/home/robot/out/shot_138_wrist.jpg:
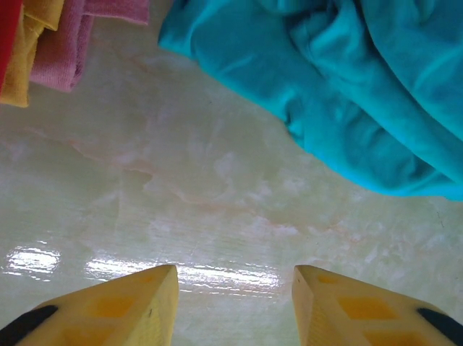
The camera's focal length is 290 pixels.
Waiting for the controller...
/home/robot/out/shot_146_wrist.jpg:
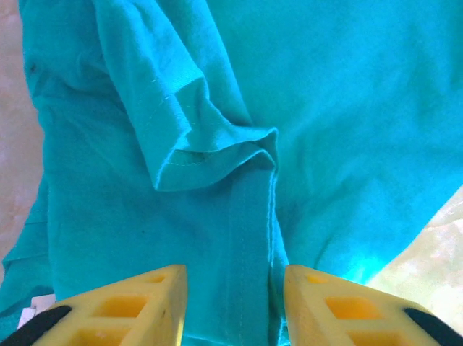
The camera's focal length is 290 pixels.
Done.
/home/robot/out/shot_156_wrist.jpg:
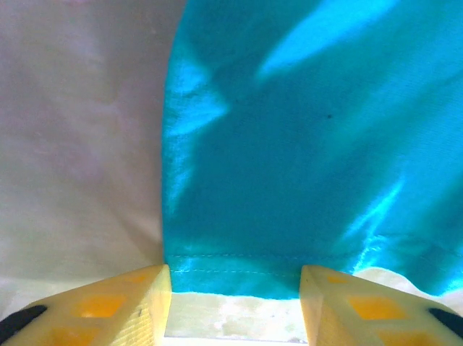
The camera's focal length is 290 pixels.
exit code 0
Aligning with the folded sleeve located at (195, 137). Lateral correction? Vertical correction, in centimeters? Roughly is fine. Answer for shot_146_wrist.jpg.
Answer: 2 centimetres left, 3 centimetres up
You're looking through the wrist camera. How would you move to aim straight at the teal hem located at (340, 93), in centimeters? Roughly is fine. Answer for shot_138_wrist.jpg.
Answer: 6 centimetres right, 3 centimetres up
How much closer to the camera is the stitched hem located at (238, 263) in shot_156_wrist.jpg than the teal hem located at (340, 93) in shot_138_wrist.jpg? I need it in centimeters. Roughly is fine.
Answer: 8 centimetres
